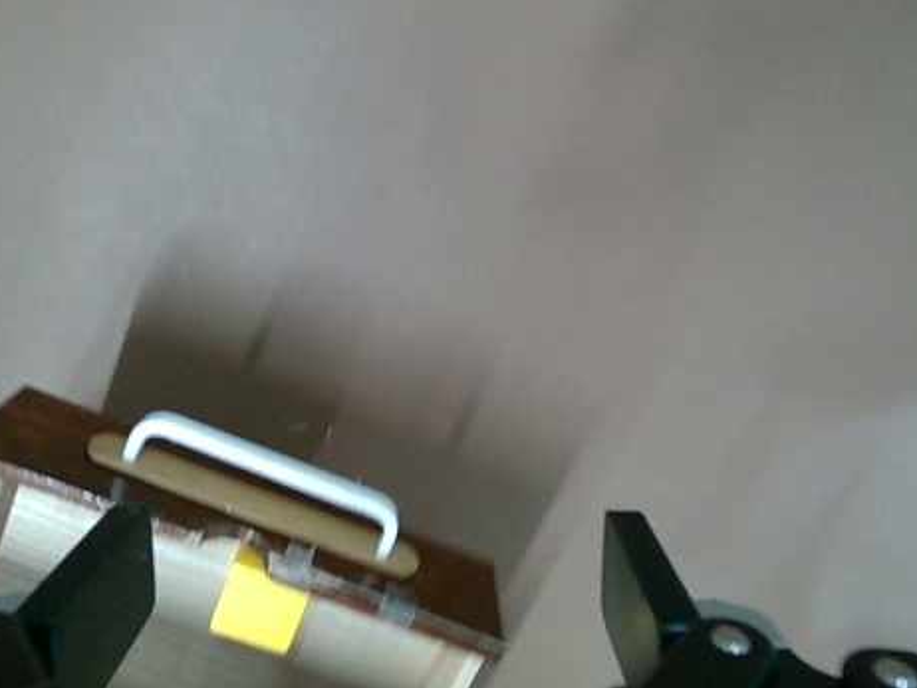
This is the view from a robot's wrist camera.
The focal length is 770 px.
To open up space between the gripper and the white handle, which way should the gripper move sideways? right
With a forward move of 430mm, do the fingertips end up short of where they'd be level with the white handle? no
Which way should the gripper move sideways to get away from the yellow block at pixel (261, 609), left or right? right
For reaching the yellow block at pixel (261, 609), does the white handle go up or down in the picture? down
